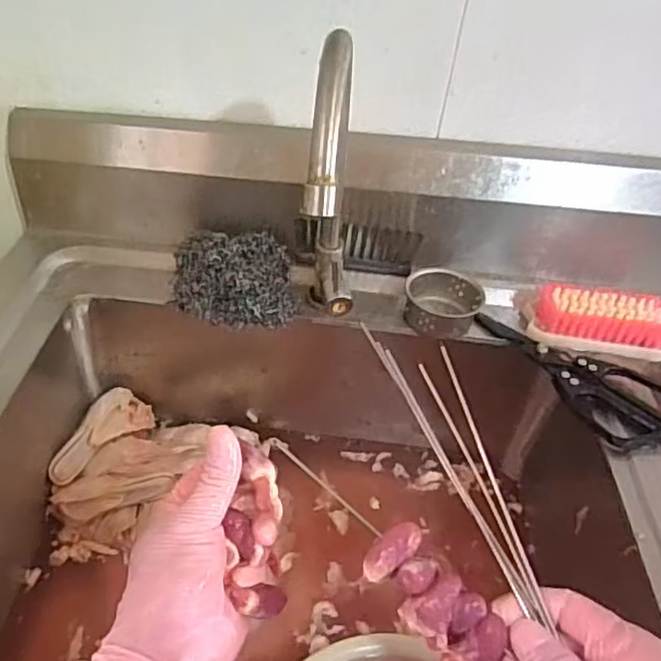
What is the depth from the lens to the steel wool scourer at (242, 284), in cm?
63.9
